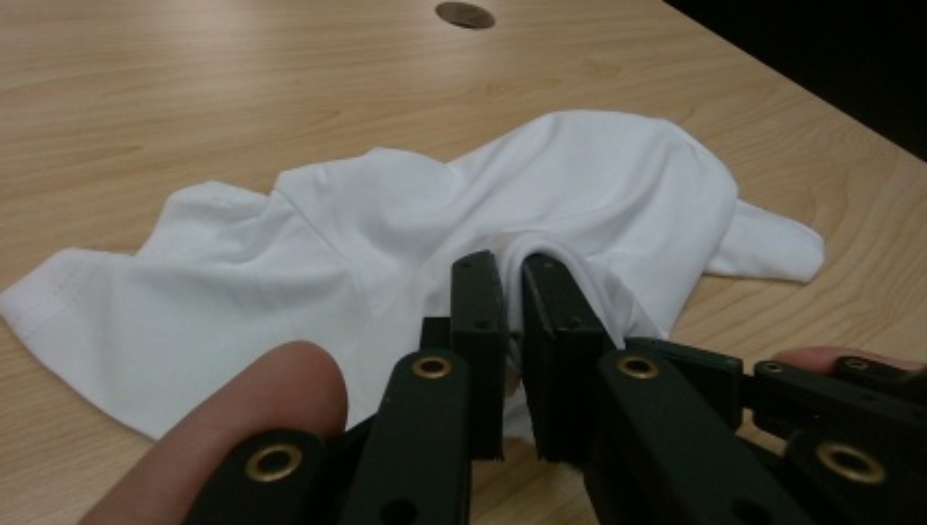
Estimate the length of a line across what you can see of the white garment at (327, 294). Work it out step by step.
Physical size ~ 32.8 cm
Edges: (33, 353), (758, 208)
Size in pixels = sqrt((758 - 33)**2 + (353 - 208)**2) = 739 px
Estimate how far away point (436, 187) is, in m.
0.213
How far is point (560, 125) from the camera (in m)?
0.239
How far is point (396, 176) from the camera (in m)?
0.208
